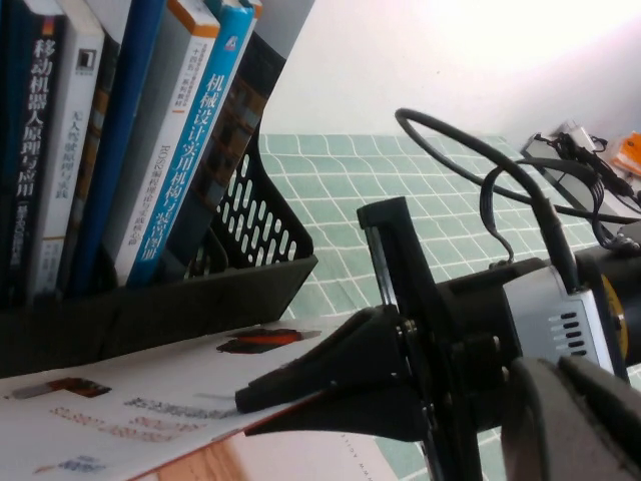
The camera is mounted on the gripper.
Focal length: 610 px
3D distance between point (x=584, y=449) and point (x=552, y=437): 0.5 centimeters
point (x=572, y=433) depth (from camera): 8.5 centimeters
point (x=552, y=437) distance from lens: 8.4 centimeters
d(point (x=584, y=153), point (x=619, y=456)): 138.5 centimeters
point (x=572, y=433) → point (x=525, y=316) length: 14.1 centimeters
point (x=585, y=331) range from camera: 21.6 centimeters
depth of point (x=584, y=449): 8.0 centimeters
